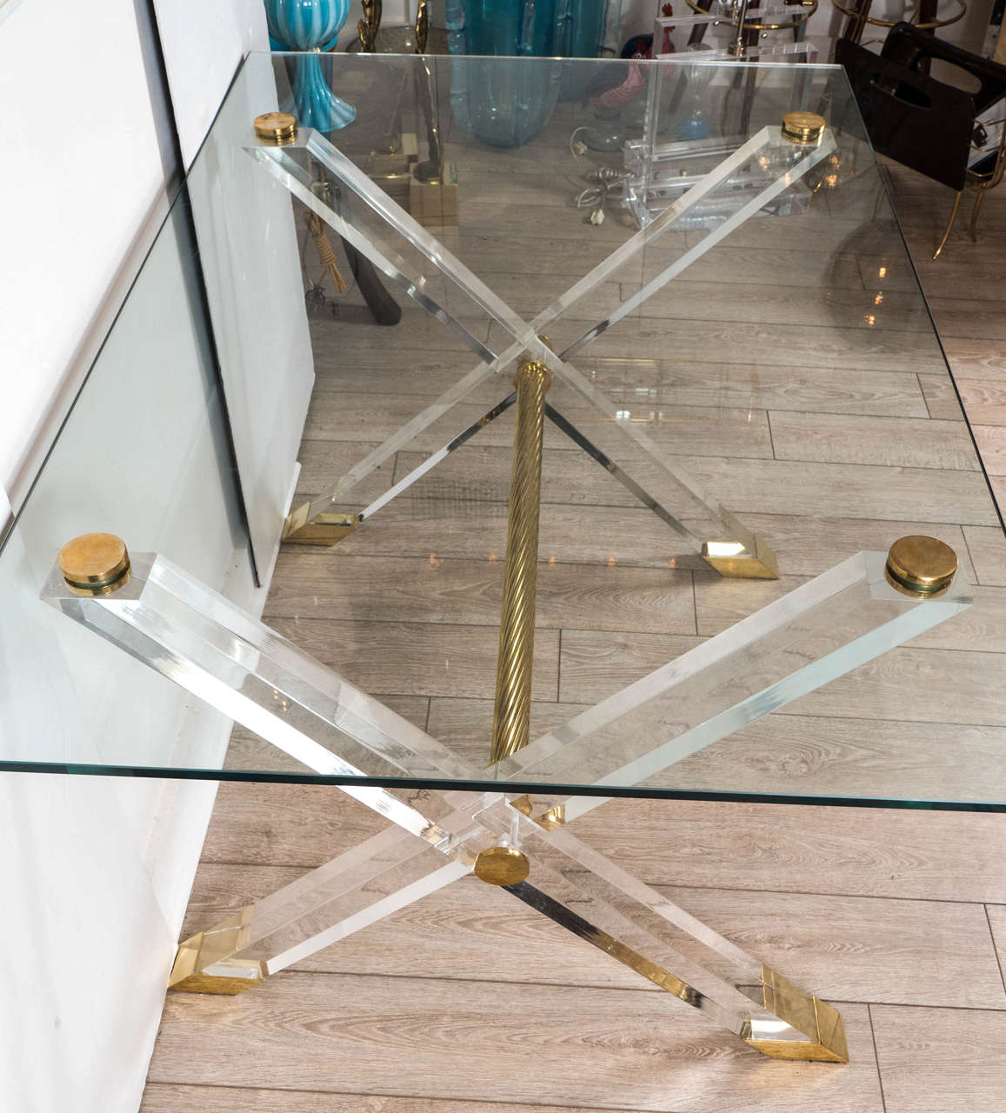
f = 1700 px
Prompt: Give your best guess for how wide the brass cap near (95, 563) is. Tell me briefly.
Response: Width-wise, the brass cap near (95, 563) comes in at 0.06 m.

Prompt: How far from the camera would you say the brass cap near (95, 563) is? Tell me briefly.
Response: The range from the camera to the brass cap near (95, 563) is 1.47 m.

